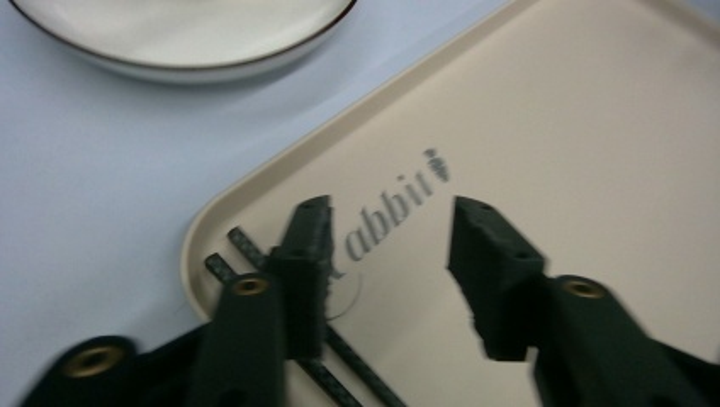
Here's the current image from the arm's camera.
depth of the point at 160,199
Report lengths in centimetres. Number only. 16.4
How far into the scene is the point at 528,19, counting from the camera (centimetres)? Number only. 25.8
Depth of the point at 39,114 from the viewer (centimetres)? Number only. 17.3
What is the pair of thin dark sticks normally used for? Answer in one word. Eating
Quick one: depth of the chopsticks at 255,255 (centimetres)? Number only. 15.4
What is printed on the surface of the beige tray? Grey lettering reading "Rabbit", partly hidden
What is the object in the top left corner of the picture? It is a white dish with a dark rim.
